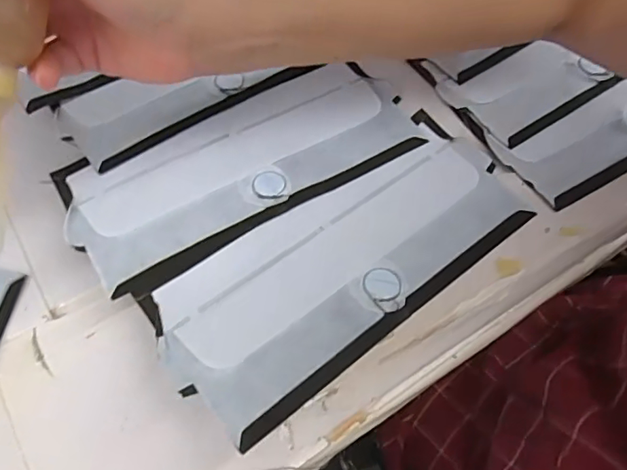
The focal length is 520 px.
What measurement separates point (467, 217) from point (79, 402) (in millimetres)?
260

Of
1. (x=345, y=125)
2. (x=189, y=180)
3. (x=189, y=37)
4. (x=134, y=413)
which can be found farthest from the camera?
(x=345, y=125)

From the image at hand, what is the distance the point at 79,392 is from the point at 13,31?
19.2 cm

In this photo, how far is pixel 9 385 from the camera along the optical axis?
28.7cm

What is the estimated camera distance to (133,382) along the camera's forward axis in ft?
0.974

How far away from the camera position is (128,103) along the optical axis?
13.94 inches

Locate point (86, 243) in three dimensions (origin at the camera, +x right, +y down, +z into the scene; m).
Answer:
(-0.137, 0.005, 0.309)

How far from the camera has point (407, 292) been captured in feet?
0.997

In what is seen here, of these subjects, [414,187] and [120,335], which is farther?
[414,187]

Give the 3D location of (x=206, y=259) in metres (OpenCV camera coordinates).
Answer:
(-0.063, 0.014, 0.305)

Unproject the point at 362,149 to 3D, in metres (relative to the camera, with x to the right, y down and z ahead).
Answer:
(0.034, -0.059, 0.360)

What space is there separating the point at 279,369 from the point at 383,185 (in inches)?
5.60

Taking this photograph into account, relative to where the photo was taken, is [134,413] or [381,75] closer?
[134,413]

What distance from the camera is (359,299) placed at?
0.982 ft

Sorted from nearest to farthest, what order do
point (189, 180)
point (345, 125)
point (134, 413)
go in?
point (134, 413) < point (189, 180) < point (345, 125)

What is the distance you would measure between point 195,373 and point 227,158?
14.5 cm

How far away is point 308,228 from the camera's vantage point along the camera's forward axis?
1.059 feet

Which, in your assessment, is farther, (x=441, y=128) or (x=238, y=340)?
(x=441, y=128)

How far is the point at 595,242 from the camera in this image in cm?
34.1

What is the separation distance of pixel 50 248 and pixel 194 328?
0.385 feet

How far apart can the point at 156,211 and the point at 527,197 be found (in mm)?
241

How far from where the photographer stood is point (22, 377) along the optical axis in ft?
0.951

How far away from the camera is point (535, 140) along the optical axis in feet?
1.219
